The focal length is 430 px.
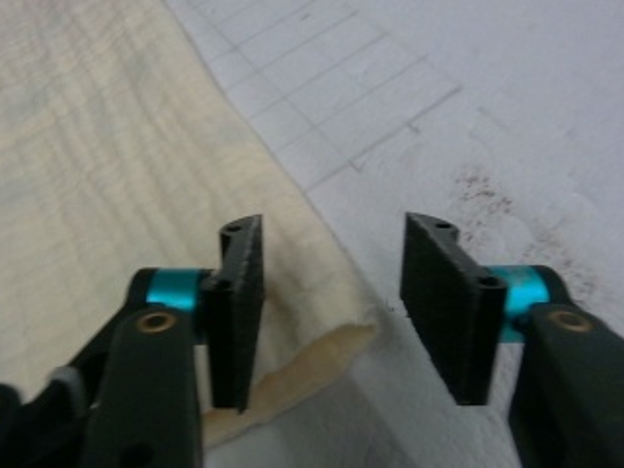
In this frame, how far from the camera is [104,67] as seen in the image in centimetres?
18.1

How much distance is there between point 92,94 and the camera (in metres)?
0.174

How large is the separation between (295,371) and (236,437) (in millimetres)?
21

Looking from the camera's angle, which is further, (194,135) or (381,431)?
(194,135)

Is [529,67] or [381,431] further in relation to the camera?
[529,67]

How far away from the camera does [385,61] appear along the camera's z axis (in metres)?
0.157

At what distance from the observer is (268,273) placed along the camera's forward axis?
0.105m

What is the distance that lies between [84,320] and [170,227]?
0.124ft

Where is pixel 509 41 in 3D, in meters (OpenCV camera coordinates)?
(0.070, -0.068, 0.153)

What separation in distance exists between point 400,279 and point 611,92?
9.2cm

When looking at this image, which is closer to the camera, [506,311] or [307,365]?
[506,311]

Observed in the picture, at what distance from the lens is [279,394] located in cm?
10.6

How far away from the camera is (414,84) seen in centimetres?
14.9

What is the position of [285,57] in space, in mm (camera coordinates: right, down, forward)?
(-11, -69, 166)

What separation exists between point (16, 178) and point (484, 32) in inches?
7.24

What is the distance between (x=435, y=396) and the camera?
101mm

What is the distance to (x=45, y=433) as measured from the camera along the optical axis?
0.176 ft

